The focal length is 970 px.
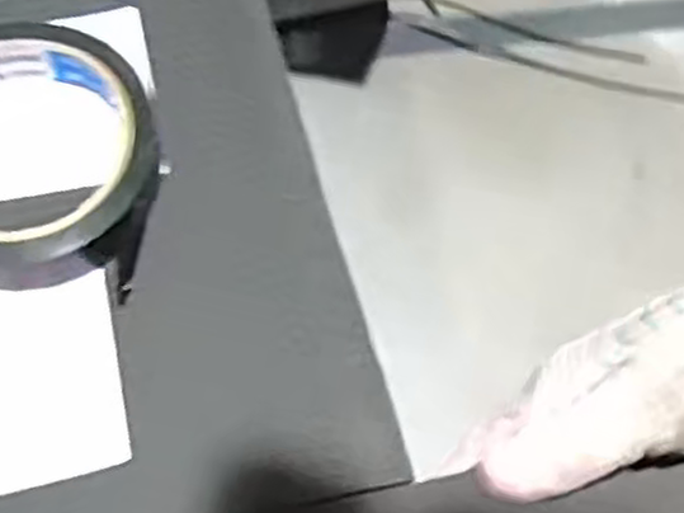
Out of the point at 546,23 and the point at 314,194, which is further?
the point at 546,23

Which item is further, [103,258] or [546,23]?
[546,23]

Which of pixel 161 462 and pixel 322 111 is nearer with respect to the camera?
pixel 161 462

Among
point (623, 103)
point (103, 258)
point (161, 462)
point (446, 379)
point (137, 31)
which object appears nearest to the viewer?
point (161, 462)

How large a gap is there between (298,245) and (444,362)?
97.7cm

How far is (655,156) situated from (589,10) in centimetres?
24.2

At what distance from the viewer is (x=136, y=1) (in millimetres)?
394

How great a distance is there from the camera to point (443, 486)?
1.018 ft

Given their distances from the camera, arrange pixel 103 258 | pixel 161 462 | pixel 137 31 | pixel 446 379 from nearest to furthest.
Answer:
pixel 161 462, pixel 103 258, pixel 137 31, pixel 446 379

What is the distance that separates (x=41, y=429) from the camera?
1.020 feet

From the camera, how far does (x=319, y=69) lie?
4.662ft

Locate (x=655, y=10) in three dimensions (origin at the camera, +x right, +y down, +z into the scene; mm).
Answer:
(470, -367, 1460)

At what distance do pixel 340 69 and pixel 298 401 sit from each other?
1.153 metres

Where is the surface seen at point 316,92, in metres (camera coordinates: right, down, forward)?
(-0.036, -0.235, 1.409)

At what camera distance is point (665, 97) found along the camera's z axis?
1.427 m

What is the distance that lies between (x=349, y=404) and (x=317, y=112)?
111.4cm

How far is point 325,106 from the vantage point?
4.608 ft

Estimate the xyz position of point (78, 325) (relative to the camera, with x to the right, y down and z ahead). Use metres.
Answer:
(-0.088, 0.023, 0.328)

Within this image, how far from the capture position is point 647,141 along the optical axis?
55.72 inches

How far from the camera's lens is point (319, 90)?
1408mm

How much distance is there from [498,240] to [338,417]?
1.080m

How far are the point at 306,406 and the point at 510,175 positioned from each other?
3.698ft

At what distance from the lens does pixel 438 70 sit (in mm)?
1437
